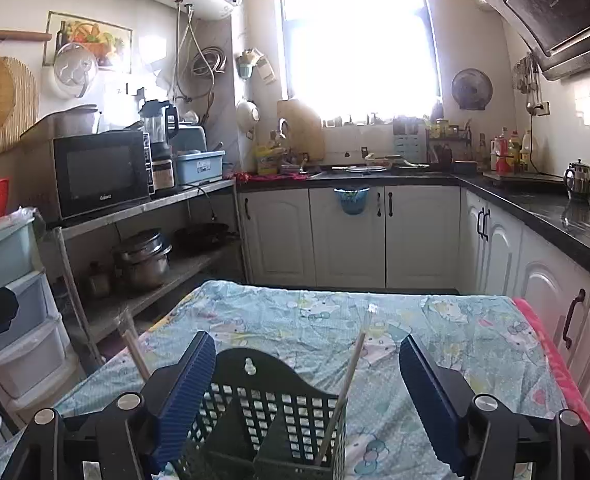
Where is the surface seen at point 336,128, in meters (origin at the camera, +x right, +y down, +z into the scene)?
(0.288, -0.791, 2.141)

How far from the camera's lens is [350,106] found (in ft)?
6.957

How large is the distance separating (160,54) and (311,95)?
1127 mm

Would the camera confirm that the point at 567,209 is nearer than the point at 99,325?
Yes

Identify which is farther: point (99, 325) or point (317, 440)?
point (99, 325)

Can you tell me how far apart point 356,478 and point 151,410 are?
30.0 cm

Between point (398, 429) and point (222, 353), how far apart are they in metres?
0.233

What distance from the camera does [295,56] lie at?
214.6 centimetres

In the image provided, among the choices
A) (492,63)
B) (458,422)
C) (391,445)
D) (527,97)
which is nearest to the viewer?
(458,422)

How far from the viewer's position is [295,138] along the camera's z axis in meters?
2.170

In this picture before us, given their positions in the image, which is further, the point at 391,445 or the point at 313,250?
the point at 313,250

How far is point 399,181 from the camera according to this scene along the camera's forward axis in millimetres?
1566

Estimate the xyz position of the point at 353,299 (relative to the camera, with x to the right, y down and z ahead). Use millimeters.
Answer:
(125, 126, 663)

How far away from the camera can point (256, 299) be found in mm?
715

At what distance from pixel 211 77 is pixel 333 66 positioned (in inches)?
34.90

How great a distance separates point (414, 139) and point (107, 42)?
1.967m

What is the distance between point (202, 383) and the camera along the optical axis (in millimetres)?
94

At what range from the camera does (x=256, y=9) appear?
2.027 metres

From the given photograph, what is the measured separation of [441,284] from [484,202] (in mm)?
691

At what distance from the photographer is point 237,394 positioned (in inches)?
10.92

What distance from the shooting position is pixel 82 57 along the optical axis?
1.000 m

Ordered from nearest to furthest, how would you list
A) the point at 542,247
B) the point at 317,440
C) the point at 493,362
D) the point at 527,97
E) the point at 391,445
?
1. the point at 317,440
2. the point at 391,445
3. the point at 493,362
4. the point at 542,247
5. the point at 527,97

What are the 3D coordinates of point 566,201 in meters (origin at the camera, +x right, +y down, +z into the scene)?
(0.891, -0.147, 0.754)
